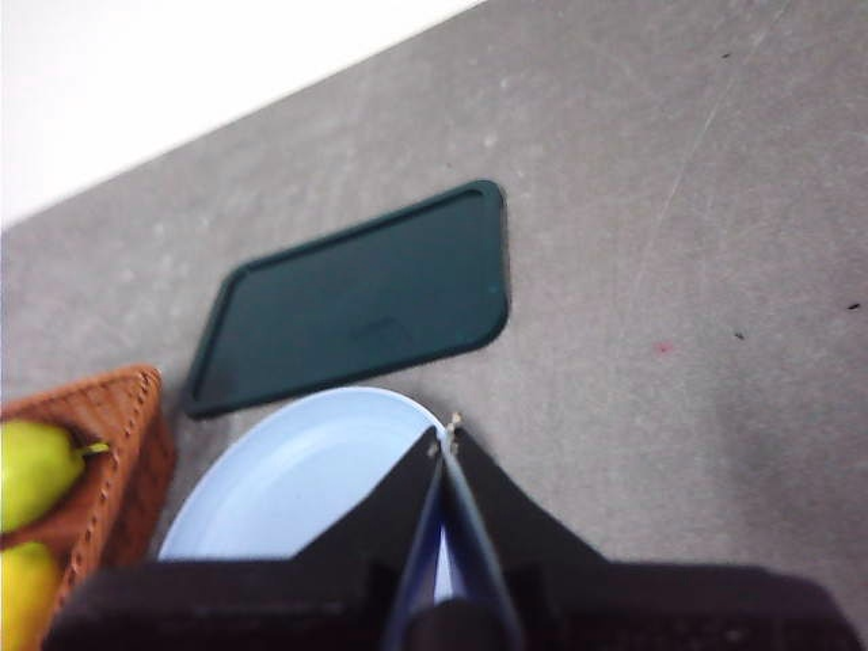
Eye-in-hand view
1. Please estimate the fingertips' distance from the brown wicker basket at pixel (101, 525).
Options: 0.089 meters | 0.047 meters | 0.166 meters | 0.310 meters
0.310 meters
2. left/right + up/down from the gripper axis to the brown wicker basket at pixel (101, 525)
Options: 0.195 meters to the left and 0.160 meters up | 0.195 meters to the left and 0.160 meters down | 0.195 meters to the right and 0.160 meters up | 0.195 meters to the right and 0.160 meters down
0.195 meters to the left and 0.160 meters down
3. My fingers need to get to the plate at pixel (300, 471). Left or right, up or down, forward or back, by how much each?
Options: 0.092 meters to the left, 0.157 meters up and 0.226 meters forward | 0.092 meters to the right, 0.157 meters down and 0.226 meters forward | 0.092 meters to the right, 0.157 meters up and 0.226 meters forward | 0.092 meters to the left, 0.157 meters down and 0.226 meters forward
0.092 meters to the left, 0.157 meters down and 0.226 meters forward
